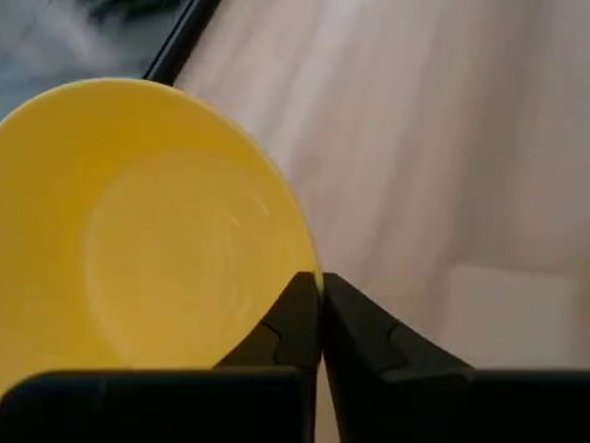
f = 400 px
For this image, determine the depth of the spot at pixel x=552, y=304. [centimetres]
14.6 centimetres
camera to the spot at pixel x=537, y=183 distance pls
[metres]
0.171 metres
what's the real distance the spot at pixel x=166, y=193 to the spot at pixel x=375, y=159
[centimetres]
12.1 centimetres
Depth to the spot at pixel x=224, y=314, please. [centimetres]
13.4 centimetres
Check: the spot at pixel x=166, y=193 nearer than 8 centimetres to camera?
no
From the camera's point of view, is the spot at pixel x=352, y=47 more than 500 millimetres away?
no
